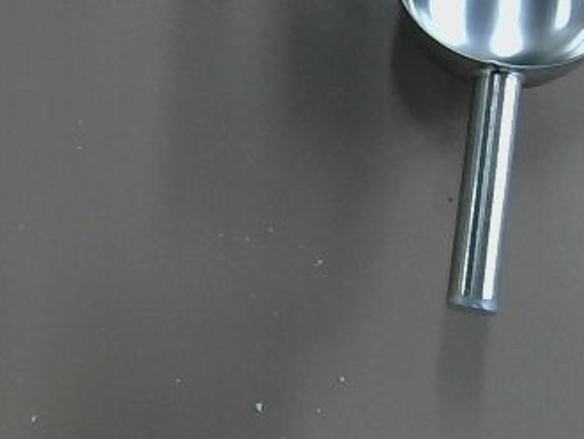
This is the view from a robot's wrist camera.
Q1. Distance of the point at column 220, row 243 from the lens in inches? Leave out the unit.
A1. 14.4

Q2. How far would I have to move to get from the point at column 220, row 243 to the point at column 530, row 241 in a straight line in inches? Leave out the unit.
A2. 5.3

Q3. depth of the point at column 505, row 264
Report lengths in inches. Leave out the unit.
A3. 14.1

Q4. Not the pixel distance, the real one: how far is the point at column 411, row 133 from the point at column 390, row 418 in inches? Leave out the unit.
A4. 4.8

